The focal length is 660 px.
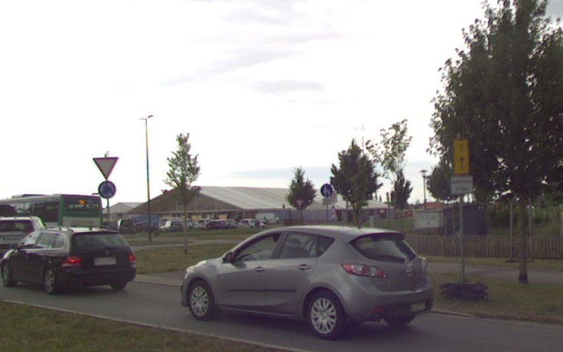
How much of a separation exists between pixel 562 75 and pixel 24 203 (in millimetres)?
35671

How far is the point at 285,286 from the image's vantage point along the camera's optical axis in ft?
28.9

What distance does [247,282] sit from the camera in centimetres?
935

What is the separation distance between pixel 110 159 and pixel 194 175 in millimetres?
8448

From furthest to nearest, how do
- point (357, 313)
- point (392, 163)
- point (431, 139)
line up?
point (392, 163)
point (431, 139)
point (357, 313)

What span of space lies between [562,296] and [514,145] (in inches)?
124

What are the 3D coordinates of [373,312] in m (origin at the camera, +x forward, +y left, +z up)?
(7.94, -1.14, -1.63)

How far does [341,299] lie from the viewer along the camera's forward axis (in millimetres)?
8185

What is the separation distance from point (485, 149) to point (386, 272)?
6.72 m

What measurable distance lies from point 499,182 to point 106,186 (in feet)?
43.2

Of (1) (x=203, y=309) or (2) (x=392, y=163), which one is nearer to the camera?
(1) (x=203, y=309)

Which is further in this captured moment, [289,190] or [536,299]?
[289,190]

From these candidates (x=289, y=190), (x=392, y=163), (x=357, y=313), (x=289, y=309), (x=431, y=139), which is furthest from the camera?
(x=289, y=190)

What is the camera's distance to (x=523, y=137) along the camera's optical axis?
44.7ft

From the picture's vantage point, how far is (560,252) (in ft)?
79.5

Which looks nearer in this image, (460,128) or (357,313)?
(357,313)

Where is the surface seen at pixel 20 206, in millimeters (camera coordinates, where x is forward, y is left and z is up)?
(41723, 15878, -1870)

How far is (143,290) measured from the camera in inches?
630

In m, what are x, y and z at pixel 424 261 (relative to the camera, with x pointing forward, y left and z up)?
(8.50, -1.88, -1.09)

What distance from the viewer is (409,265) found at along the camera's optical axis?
8.24 m

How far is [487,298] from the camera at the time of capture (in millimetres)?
11519

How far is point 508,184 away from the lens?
14210 millimetres

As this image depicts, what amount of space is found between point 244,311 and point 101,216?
29965 millimetres
